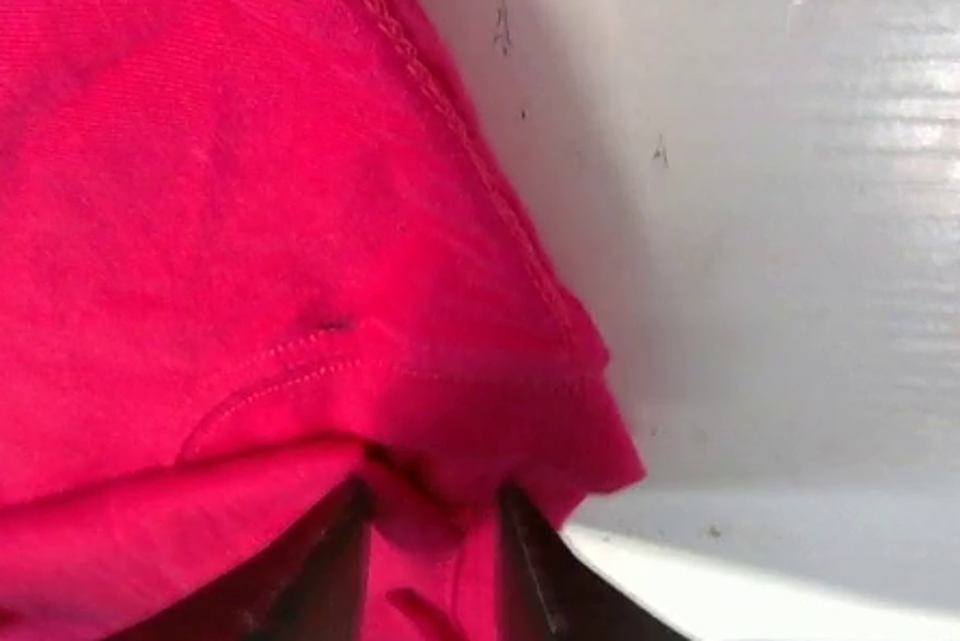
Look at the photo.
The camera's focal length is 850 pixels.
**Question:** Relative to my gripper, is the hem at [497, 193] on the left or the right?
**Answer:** right

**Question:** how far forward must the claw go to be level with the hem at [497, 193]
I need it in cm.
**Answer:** approx. 0.5cm

